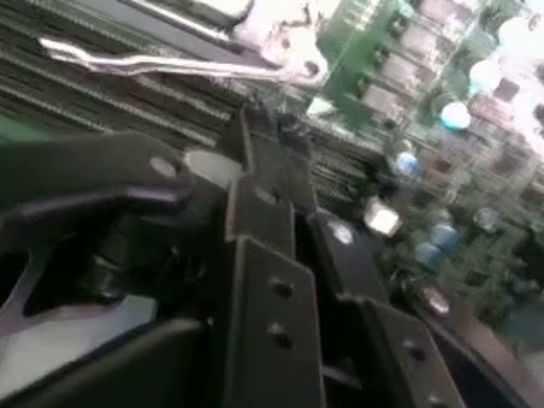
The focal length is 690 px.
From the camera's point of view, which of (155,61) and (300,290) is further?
(155,61)

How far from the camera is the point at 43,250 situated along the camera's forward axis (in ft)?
0.310

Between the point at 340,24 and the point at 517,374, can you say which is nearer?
the point at 517,374

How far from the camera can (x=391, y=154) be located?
0.223m

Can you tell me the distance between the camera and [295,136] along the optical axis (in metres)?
0.156

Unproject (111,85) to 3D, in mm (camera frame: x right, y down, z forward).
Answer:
(-49, -36, 206)

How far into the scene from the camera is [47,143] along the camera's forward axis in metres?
0.100

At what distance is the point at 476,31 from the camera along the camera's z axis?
20.7 centimetres

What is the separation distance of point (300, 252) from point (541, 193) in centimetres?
14.7

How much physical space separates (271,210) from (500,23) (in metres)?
0.119

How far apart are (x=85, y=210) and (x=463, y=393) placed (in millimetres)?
63

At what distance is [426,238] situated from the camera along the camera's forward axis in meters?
0.239

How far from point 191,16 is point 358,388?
0.132 metres

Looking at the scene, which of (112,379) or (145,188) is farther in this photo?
(145,188)

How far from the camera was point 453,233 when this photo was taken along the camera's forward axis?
23.8 centimetres

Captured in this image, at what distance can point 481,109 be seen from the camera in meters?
0.221

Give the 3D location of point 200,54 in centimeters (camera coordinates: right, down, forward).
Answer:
(-2.2, -4.5, 20.3)
